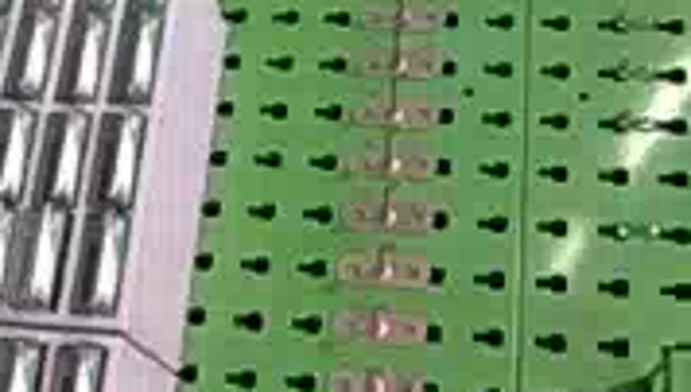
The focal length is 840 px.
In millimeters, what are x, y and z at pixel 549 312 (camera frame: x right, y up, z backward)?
(167, -97, -696)

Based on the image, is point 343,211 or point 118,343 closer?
point 118,343

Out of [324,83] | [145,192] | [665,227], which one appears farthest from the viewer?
[324,83]

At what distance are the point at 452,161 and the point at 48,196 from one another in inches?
13.67

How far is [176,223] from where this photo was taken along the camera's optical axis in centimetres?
66.9

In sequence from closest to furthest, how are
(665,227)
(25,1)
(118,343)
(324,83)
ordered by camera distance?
1. (118,343)
2. (25,1)
3. (665,227)
4. (324,83)

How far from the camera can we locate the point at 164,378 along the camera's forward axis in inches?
25.45

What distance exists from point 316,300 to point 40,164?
25.0 centimetres

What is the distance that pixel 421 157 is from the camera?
0.76 meters

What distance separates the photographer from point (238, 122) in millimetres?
783

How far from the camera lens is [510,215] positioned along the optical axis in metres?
0.73

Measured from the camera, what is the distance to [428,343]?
0.69 m

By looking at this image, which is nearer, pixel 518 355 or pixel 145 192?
pixel 145 192

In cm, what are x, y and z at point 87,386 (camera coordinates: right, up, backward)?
(-16.8, -12.4, -52.6)

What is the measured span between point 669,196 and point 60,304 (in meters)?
0.50

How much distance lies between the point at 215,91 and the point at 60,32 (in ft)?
0.55

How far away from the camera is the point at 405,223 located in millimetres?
734

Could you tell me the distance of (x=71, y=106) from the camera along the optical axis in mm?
620

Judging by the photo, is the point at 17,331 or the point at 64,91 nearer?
the point at 17,331

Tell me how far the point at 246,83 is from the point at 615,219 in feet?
1.15

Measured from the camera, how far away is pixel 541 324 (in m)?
0.69

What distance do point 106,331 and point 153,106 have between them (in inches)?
6.71

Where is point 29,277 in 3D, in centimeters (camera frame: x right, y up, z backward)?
(-21.8, -5.6, -56.2)
